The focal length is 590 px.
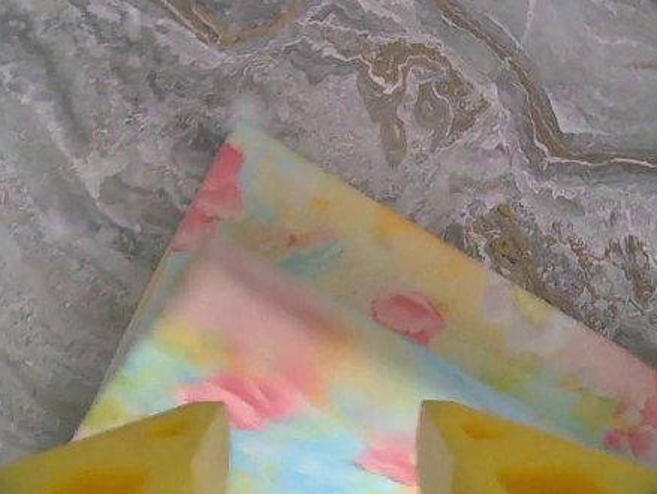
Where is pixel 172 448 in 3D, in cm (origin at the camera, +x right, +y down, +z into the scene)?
(-2.0, 2.5, 7.5)

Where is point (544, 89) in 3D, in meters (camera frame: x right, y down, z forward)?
(0.090, -0.066, 0.244)

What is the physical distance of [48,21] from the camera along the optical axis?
187 millimetres

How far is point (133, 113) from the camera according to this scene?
19.5 cm

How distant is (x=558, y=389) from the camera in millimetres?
241

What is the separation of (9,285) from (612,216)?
237 millimetres

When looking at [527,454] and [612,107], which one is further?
[612,107]

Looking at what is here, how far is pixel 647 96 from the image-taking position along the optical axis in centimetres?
26.1

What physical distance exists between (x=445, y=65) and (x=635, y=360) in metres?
0.146

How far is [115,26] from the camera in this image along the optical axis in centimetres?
19.3

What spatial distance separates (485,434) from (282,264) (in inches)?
5.25

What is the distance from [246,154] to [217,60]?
35 mm

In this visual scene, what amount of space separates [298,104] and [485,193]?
84 millimetres

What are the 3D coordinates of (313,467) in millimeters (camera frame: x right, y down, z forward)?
(-5, 75, 204)

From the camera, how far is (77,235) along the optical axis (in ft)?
0.625

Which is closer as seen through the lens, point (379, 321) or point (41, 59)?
point (41, 59)

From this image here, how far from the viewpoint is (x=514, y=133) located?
240 millimetres

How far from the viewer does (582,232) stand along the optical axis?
25.1 cm

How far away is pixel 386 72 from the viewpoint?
8.78 inches

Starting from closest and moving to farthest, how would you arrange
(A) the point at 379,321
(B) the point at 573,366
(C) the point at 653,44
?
(A) the point at 379,321
(B) the point at 573,366
(C) the point at 653,44

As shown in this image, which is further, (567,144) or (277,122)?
(567,144)

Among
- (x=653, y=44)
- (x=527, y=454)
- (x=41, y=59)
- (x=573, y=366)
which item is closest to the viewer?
(x=527, y=454)

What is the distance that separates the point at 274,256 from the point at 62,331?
0.074m
